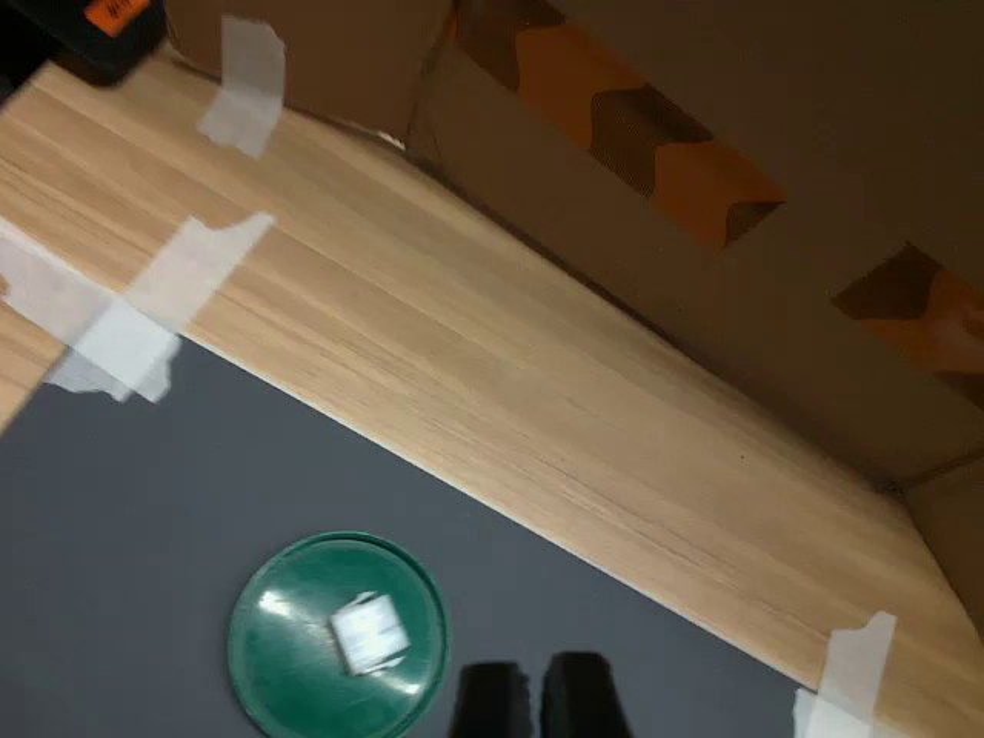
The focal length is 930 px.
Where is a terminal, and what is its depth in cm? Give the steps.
Location: (368, 635)
Edges: (354, 600), (383, 664)
Apparent size = √((383 − 354)² + (664 − 600)²) = 70 px
Real size ≈ 2.9 cm
Distance from the camera = focal length × real size ÷ apparent size = 930 × 2.9 ÷ 70 = 38.5 cm
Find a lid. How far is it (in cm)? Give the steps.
Location: (277, 655)
Edges: (228, 634), (448, 634)
Apparent size = 448 − 228 = 220 px
Real size ≈ 9.1 cm
Distance from the camera = focal length × real size ÷ apparent size = 930 × 9.1 ÷ 220 = 38.5 cm
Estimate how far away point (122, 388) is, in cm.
41.2
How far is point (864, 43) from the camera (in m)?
0.312
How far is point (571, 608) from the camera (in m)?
0.429
